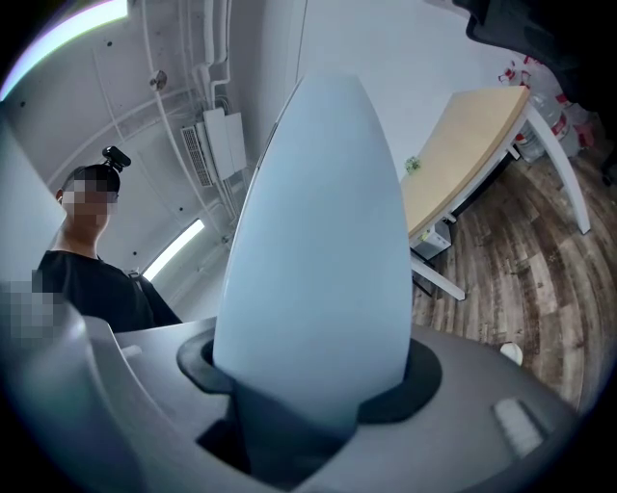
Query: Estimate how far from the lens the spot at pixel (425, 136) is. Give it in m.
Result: 0.93
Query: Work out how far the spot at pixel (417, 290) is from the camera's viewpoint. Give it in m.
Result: 1.37
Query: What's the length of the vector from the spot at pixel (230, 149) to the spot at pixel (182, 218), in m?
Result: 1.52
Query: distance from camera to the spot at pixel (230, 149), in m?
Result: 1.82
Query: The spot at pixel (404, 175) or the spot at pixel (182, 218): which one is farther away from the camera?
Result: spot at pixel (182, 218)
